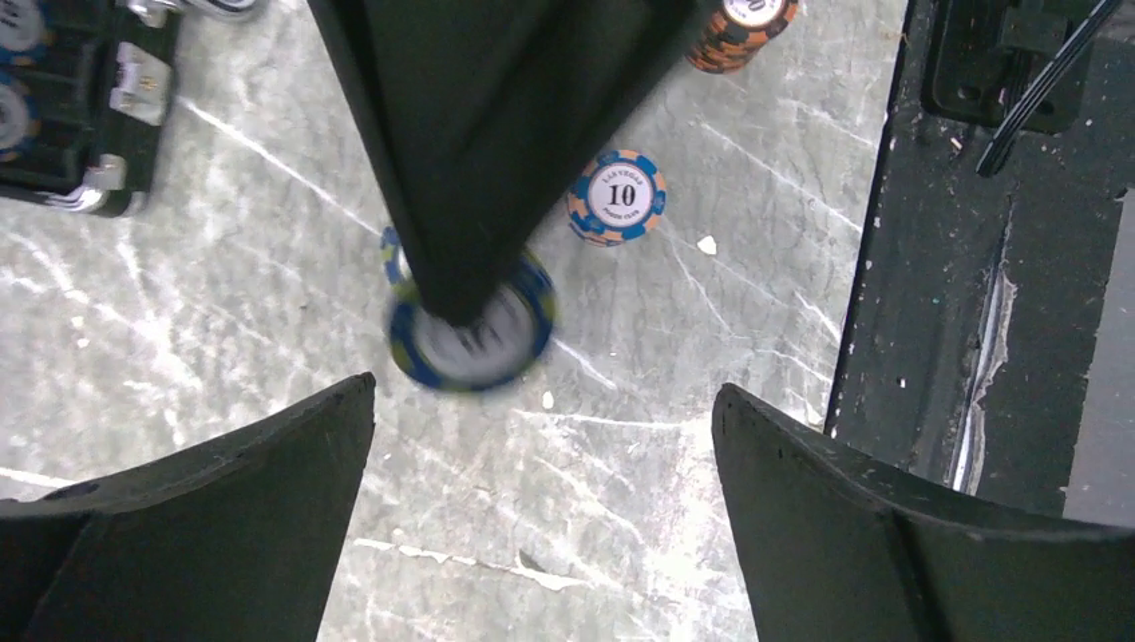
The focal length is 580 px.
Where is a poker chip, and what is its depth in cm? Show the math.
Position in the image: (616, 197)
Edge pixels: (581, 236), (654, 163)
Span in pixels = √((654 - 581)² + (236 - 163)²) = 103 px
True span ≈ 4.5 cm
Distance from the camera = focal length · true span / span in pixels = 580 · 4.5 / 103 = 25.3 cm
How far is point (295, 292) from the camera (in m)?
0.277
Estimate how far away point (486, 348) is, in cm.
13.9
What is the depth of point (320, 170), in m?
0.277
